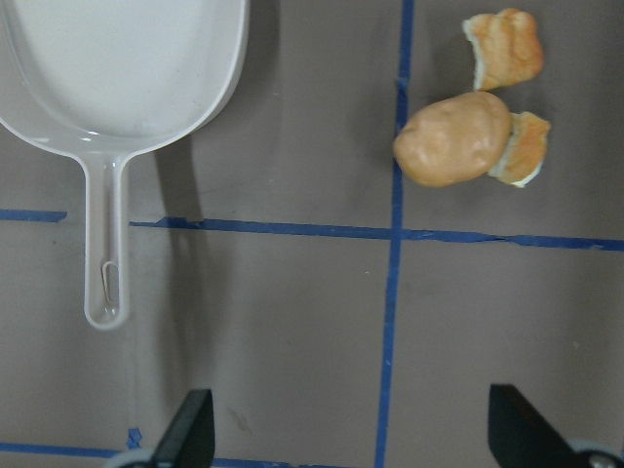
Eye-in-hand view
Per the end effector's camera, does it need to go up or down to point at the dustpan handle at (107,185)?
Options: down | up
up

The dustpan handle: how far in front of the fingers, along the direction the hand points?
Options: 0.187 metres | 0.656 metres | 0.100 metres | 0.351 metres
0.187 metres

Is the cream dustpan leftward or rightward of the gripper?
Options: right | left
left

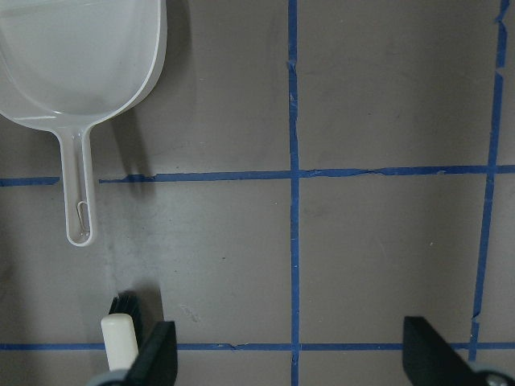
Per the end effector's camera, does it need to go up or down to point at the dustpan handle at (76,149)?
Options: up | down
up

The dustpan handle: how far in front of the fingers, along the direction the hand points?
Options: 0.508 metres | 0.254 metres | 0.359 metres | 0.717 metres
0.254 metres

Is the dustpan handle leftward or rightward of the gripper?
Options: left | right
left

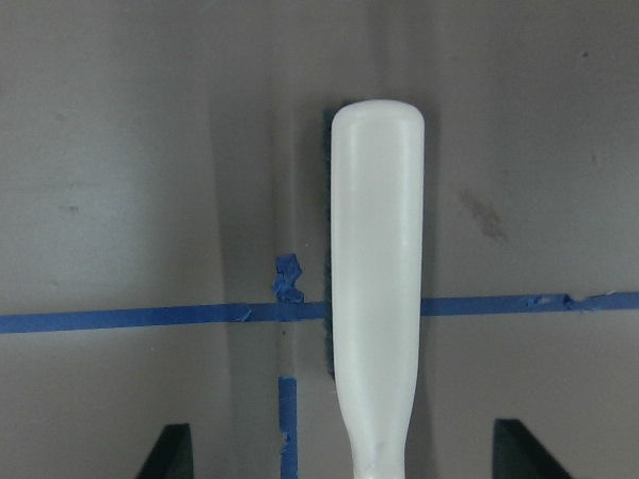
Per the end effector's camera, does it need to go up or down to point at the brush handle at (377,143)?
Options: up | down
up

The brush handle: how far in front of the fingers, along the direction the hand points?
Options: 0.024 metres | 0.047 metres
0.047 metres

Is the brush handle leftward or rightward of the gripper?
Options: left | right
right

